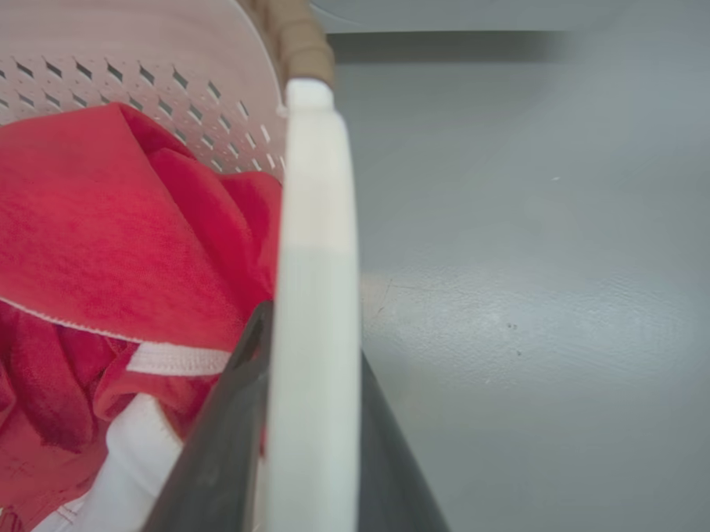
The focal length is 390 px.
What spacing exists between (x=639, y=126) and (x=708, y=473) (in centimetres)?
25.4

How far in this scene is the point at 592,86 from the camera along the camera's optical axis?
331 millimetres

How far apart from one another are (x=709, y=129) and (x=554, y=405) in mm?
238

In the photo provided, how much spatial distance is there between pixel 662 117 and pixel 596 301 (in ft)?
0.497

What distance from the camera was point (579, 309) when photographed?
11.78 inches

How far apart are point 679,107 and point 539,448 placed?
0.278m

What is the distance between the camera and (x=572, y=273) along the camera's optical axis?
0.305 m

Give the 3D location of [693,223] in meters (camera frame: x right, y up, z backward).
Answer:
(0.245, 0.030, -0.302)

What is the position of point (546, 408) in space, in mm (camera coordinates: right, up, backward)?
(137, -102, -282)

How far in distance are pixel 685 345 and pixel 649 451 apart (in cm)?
7.9

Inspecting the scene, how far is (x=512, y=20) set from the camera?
27.7cm

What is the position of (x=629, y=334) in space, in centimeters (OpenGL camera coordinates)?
(19.7, -5.0, -29.2)

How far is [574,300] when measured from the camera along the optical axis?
0.301 metres

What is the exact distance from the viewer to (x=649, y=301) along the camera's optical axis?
0.295 meters

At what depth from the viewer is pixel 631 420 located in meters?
0.279

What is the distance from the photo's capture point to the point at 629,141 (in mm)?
319

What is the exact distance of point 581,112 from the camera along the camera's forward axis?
1.076ft

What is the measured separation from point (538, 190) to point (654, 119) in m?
0.102
